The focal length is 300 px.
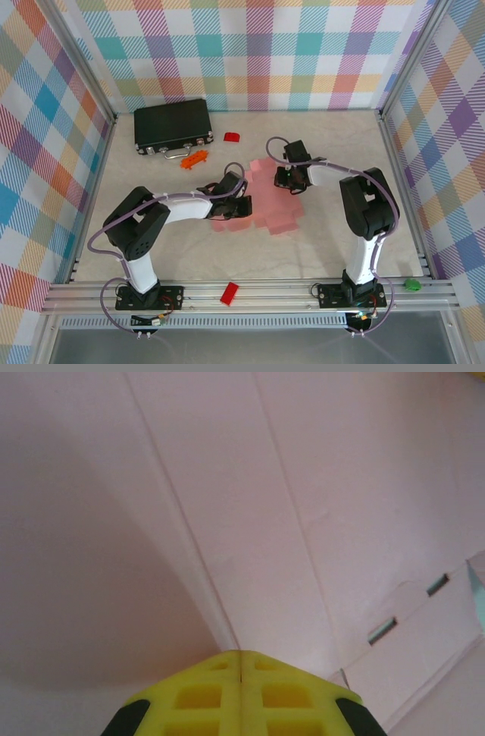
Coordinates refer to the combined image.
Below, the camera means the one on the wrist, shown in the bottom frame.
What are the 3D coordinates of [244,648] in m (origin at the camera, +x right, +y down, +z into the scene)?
(0.002, 0.032, 0.102)

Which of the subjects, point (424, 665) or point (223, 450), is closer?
point (223, 450)

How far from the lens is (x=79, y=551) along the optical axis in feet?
0.250

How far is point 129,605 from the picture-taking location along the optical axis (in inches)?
3.28

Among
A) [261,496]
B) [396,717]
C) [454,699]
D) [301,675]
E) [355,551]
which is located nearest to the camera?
[301,675]

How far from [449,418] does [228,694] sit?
6.63 inches

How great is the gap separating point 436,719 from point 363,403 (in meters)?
0.169

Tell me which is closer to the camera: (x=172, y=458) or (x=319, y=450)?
(x=172, y=458)

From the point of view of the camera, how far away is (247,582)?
101mm

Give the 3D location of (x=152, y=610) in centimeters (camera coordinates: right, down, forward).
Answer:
(-2.5, 1.6, 8.6)

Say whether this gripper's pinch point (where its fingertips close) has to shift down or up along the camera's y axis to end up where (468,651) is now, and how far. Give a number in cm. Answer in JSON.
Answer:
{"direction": "down", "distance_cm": 2.3}

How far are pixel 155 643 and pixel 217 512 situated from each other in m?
0.044

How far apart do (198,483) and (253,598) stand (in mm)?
42

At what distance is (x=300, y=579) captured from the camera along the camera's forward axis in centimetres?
11.1

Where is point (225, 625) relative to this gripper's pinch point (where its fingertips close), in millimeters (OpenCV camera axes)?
(-5, -12, 5)

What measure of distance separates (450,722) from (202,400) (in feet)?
0.689

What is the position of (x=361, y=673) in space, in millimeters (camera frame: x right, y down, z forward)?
(56, 53, 133)

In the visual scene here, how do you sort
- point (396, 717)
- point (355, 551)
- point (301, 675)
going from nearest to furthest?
point (301, 675)
point (355, 551)
point (396, 717)

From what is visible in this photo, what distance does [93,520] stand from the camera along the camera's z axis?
0.253ft

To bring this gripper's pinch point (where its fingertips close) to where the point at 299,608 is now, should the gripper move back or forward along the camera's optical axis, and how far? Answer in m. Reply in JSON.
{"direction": "forward", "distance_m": 0.019}

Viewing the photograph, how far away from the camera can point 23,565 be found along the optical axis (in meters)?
0.071

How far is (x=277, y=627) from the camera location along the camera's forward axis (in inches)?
4.26

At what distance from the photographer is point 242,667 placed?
0.253 ft

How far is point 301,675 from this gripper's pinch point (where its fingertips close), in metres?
0.025

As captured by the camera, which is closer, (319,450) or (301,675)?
(301,675)

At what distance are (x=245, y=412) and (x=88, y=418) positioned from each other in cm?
4.7

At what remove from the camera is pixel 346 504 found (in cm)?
11.9
